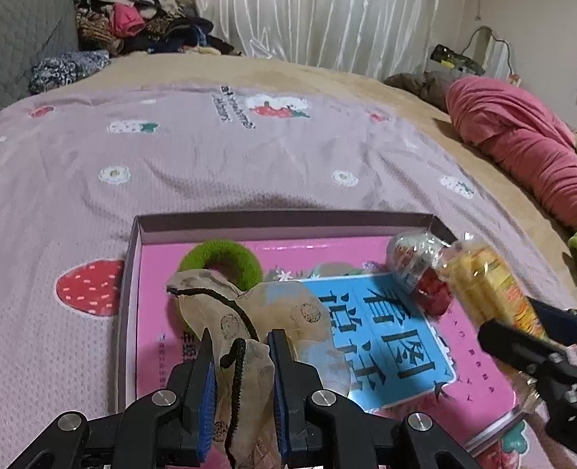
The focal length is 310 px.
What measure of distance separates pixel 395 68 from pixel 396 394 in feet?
10.079

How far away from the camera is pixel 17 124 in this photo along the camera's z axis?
14.72 inches

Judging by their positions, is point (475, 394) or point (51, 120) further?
point (51, 120)

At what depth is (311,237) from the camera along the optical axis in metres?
0.289

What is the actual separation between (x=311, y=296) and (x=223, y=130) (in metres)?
0.371

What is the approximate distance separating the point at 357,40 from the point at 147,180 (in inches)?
104.04

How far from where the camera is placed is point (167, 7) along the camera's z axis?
1.304 meters

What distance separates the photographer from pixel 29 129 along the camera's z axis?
36.6cm

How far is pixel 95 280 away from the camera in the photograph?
0.204m

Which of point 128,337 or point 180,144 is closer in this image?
point 128,337

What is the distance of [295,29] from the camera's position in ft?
6.670

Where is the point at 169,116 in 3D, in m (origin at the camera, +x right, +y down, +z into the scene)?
(-0.186, -0.194, 0.455)

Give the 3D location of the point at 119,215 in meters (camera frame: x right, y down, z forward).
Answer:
(-0.155, -0.020, 0.259)

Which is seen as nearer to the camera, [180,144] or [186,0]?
[180,144]

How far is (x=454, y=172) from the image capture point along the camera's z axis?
1.742ft

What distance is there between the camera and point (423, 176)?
1.512ft

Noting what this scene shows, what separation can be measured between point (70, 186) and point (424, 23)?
10.590ft

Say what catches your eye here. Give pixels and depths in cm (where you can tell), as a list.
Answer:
- crumpled beige stocking (253,396): 9.2 cm
- lilac strawberry-print sheet (50,194): 26.0 cm
- pink tray (131,295): 18.6 cm
- green hair ring (222,260)
